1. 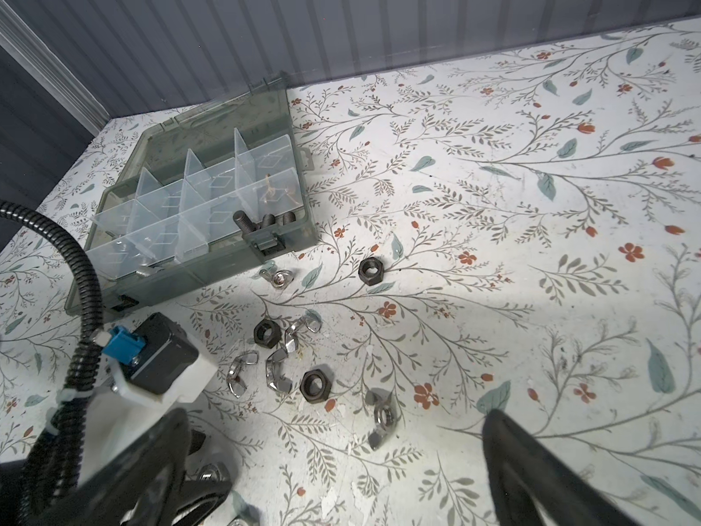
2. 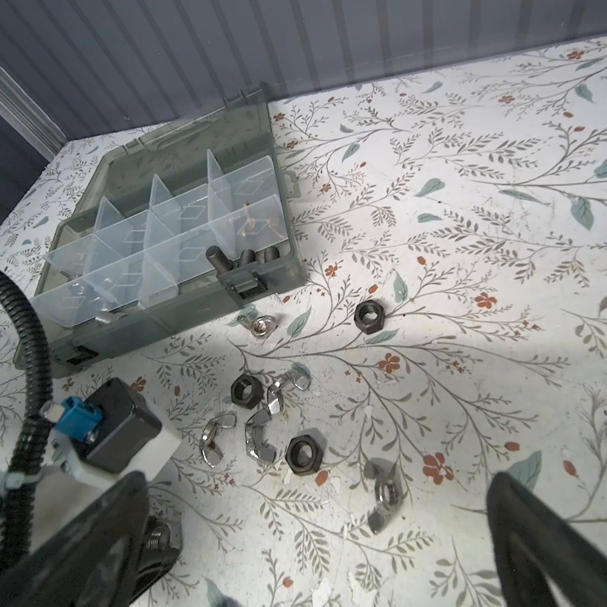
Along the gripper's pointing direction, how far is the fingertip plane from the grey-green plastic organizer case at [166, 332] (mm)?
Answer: Approx. 229 mm
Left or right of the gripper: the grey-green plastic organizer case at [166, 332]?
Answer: Left
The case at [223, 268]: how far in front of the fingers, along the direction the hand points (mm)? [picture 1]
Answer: Approx. 230 mm
